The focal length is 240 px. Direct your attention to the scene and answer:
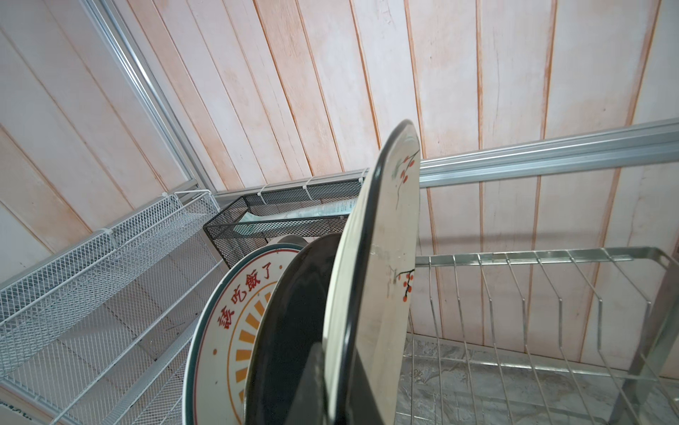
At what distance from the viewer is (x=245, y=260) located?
17.5 cm

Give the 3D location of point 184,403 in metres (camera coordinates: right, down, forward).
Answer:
(-0.077, 0.090, 0.124)

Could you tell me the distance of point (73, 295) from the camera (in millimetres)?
301

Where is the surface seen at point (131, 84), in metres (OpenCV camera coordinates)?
(-0.394, -0.248, 0.467)

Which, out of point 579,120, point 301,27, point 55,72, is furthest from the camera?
point 55,72

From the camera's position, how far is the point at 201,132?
20.22 inches

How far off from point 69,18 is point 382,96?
21.31 inches

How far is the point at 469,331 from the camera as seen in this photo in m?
0.499

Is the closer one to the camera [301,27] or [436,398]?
[301,27]

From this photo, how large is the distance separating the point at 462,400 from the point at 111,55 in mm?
874

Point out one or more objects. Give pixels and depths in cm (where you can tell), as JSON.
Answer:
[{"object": "cream plate", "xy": [375, 258]}, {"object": "dish rack", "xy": [515, 256]}, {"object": "black plate", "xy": [294, 312]}, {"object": "sunburst plate", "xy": [235, 316], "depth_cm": 16.3}]

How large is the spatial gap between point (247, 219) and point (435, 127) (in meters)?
0.337

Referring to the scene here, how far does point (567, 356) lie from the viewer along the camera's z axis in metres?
0.433

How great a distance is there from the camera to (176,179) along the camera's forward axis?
0.537 m

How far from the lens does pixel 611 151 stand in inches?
9.90

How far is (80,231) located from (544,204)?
0.733 m

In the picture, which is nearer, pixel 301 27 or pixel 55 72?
pixel 301 27

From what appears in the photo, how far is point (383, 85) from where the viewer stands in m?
0.343
